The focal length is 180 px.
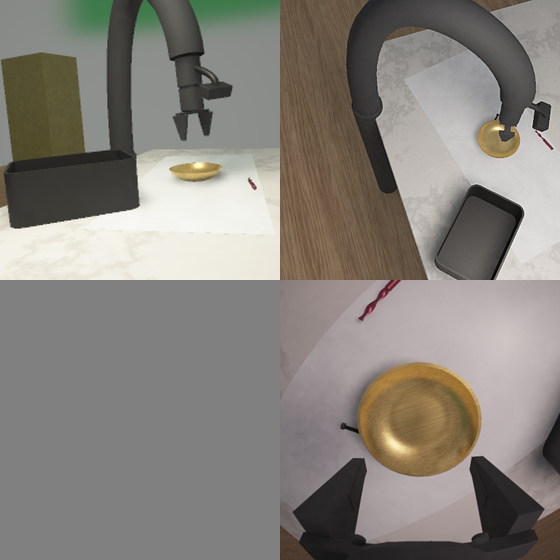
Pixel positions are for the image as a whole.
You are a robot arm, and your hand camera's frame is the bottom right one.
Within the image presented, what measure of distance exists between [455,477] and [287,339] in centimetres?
26.4

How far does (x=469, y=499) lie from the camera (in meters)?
0.238

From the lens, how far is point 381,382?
15.7 cm

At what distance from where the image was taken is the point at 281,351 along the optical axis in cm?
16.2

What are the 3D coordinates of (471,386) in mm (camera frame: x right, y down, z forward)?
(51, -34, 177)

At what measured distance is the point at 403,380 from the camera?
167mm

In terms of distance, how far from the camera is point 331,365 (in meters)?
0.170

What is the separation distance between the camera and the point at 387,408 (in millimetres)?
182

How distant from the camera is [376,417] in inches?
7.15

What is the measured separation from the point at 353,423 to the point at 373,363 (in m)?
0.070

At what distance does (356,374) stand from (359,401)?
0.092 feet

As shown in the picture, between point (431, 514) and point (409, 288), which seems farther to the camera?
point (431, 514)

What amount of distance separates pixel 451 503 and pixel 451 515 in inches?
1.19

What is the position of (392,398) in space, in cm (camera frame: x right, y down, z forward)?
(-2.7, -2.2, 17.8)

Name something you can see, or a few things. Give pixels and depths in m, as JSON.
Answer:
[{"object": "bolt", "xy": [349, 428], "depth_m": 0.191}, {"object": "bowl", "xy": [419, 419], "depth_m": 0.188}]

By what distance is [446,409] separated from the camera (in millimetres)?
183
